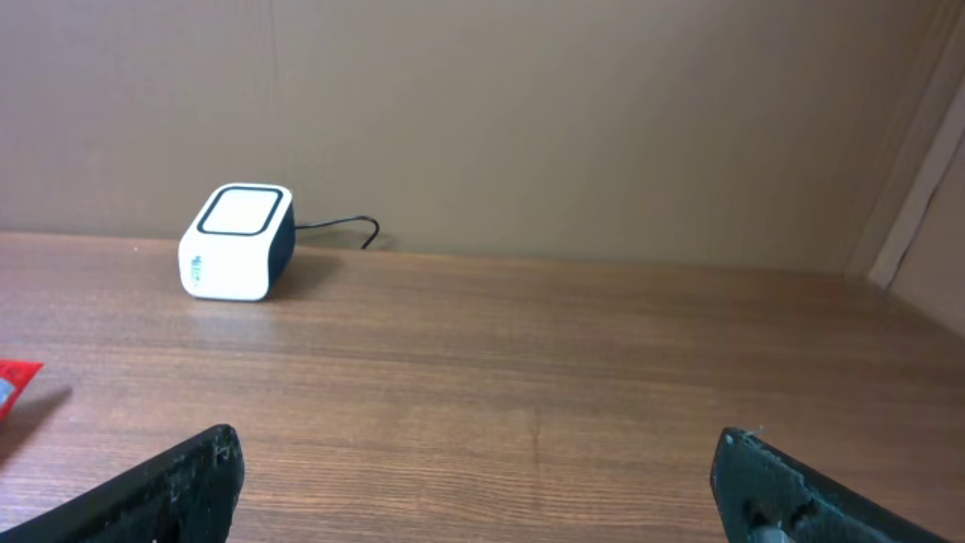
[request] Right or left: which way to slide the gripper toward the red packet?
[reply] left
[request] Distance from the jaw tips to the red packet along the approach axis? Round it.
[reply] 8 inches
